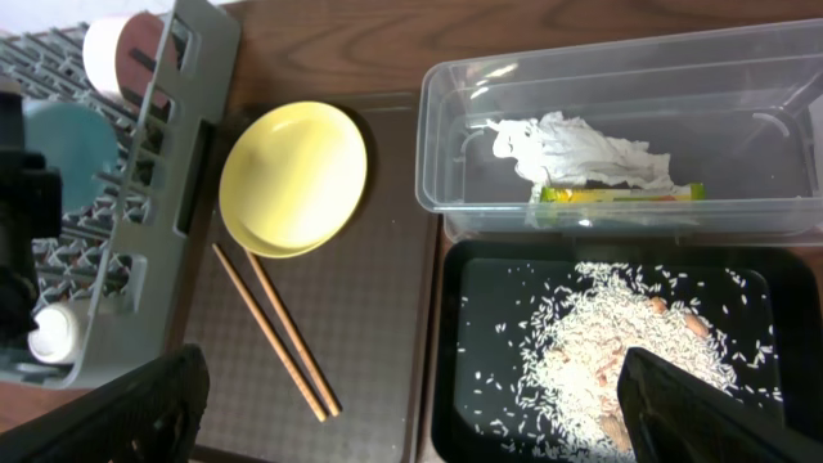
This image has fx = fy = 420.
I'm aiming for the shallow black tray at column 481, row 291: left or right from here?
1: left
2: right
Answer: 2
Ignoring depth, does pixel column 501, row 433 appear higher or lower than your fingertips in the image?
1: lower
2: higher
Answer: 1
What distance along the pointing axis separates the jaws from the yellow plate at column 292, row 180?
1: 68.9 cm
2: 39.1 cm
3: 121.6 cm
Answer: 2
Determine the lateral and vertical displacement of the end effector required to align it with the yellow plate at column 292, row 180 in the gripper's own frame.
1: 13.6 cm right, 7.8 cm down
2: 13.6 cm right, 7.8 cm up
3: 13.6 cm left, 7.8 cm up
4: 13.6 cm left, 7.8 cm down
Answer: 4
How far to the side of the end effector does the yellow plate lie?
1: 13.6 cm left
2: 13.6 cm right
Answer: 1
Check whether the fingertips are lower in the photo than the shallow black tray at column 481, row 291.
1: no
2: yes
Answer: 2
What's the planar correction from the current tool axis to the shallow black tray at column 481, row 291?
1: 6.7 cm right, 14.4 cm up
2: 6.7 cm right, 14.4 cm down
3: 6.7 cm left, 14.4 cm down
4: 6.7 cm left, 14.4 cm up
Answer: 2
